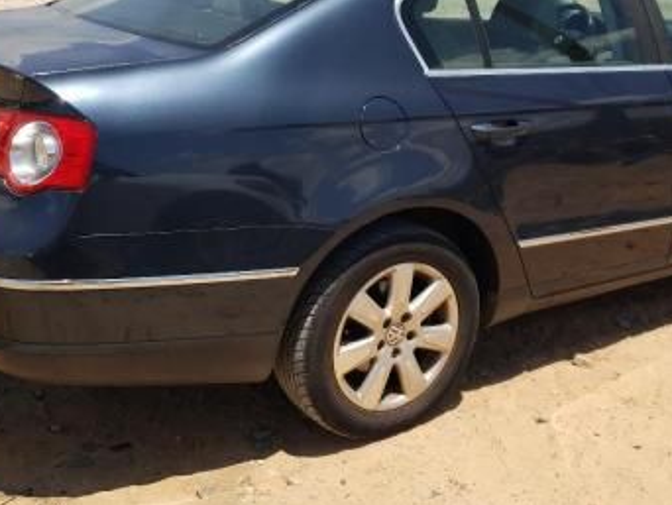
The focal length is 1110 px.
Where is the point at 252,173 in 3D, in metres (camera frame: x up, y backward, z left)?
(0.23, -3.21, 0.24)

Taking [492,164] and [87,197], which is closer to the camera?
[87,197]

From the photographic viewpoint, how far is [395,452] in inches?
145

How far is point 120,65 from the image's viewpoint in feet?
10.5

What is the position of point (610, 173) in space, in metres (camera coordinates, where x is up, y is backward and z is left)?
(0.29, -4.02, -1.01)

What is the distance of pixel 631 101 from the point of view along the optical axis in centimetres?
405

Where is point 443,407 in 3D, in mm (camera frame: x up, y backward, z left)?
(-554, -3980, -384)

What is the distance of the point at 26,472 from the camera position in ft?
11.7

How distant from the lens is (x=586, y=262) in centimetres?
410

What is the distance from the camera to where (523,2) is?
4005 millimetres

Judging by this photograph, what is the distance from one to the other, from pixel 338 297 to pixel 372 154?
45 cm

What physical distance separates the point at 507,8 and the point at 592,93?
17.2 inches

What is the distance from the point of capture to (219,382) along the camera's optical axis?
11.2 ft

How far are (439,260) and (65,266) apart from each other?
46.9 inches

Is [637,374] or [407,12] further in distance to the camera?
[637,374]

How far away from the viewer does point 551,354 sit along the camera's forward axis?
444cm

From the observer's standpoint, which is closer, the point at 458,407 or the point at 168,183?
the point at 168,183

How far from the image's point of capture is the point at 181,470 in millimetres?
3586

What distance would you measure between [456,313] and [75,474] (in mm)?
1307

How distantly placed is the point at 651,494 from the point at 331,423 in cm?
103

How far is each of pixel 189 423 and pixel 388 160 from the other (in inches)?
45.9
